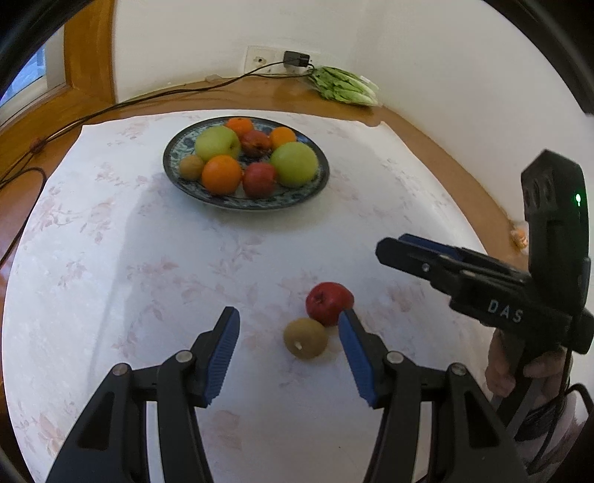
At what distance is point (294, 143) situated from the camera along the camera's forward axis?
19.4 cm

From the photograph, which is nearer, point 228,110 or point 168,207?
point 168,207

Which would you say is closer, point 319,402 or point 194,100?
point 319,402

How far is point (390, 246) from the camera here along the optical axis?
0.449 feet

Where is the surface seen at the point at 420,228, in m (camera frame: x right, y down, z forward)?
(0.165, -0.031, 0.248)

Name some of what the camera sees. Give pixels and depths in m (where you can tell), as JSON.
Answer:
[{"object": "blue patterned plate", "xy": [174, 172], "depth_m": 0.183}, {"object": "plugged charger", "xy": [296, 58], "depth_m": 0.437}, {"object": "red fruit", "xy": [329, 303], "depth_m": 0.136}, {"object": "kiwi", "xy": [304, 338], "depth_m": 0.125}, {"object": "black cable", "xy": [119, 104]}]

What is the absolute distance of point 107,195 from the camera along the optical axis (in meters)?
0.168

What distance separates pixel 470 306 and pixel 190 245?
0.602 ft

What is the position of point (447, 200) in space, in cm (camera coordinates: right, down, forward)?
(26.7, -8.9, 30.4)

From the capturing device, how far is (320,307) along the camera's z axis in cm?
13.6

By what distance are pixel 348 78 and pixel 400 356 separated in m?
0.630

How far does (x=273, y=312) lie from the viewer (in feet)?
0.503

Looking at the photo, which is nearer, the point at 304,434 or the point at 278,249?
the point at 304,434

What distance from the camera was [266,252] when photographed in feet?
0.585

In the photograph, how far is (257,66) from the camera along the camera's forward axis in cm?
44.9

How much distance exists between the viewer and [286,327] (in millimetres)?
130

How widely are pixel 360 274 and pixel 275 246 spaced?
7.7cm

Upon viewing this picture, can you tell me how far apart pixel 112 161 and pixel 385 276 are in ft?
1.062
